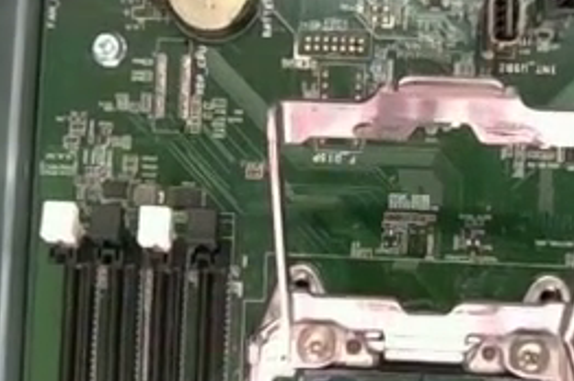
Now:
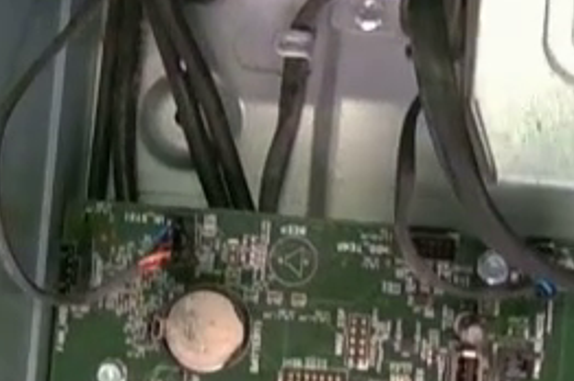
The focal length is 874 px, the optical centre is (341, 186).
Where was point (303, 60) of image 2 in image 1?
out of view
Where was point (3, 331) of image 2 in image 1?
out of view
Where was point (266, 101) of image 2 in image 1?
out of view
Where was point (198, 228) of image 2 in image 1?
out of view
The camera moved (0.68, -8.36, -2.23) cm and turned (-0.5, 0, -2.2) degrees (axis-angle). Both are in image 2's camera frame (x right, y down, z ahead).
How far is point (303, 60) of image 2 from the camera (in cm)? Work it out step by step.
Match in image 1: out of view, so can't triangulate
Depth ≈ 23.6 cm
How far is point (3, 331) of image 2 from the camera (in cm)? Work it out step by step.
Match in image 1: out of view, so can't triangulate
Depth ≈ 19.9 cm
